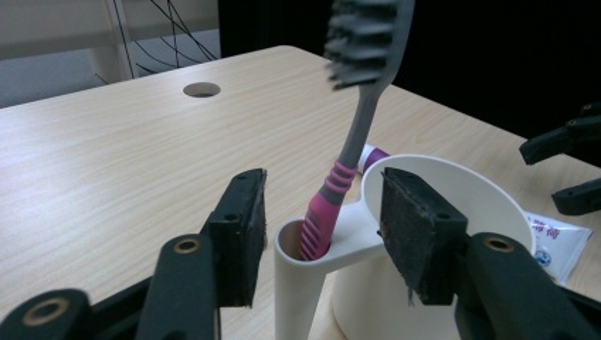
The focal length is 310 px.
Which lies at a shorter distance from the camera: point (x=253, y=142) or the toothbrush near (x=333, y=191)?
the toothbrush near (x=333, y=191)

What's the depth of the white cup near (x=482, y=204) in this frame?
16.3 cm

What's the distance from my viewpoint to point (x=112, y=60)?
163.3 cm

Report the depth value at point (x=282, y=37).
133.1 cm

